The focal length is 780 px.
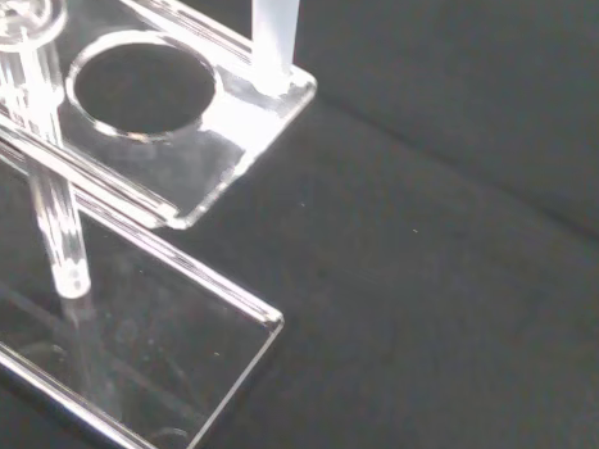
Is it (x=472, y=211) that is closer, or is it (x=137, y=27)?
(x=137, y=27)

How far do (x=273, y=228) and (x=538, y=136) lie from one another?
20.1 centimetres

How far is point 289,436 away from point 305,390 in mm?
25

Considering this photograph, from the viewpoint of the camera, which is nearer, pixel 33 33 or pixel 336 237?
pixel 33 33

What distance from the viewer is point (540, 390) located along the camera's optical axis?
0.415m

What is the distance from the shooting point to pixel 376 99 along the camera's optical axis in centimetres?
52.8

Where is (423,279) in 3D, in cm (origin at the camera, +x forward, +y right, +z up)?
(44.8, 7.2, -3.1)

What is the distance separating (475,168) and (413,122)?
0.052 meters

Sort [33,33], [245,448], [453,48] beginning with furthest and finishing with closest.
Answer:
[453,48] > [245,448] > [33,33]

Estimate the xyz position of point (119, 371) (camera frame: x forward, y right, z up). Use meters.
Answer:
(0.395, -0.088, -0.072)

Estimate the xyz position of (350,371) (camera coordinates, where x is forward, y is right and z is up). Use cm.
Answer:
(40.9, 2.7, -7.7)

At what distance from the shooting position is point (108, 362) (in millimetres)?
396

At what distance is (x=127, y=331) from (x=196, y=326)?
0.035 m

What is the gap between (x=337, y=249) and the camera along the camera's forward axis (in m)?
0.453

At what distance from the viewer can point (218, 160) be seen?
238 mm

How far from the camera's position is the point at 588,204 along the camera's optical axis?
49.6 centimetres

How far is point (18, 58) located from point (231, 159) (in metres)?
0.078

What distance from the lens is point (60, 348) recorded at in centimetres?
39.8

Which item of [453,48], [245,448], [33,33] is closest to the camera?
[33,33]

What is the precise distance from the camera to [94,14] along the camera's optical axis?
27.1cm

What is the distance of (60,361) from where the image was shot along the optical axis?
1.294 feet

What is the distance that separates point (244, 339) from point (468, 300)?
0.426 ft
